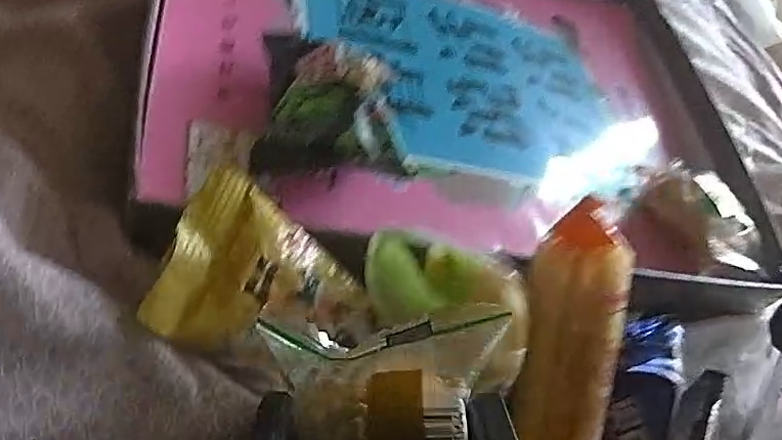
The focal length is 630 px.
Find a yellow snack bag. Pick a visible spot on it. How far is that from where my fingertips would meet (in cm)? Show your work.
Where the fingertips would meet: pixel (387, 413), depth ≈ 13.1 cm
Yellow snack bag: pixel (239, 261), depth ≈ 13.9 cm
Forward = object depth - fingertip depth = 13.9 - 13.1 = 0.8 cm
Right of the fingertips ≈ -3.3 cm
Down from the fingertips ≈ -3.2 cm
Straight-line distance = √(forward² + right² + down²) = √(0.8² + (-3.3)² + (-3.2)²) = 4.7 cm
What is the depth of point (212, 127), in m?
0.199
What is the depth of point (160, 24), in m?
0.209
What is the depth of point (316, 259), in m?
0.144
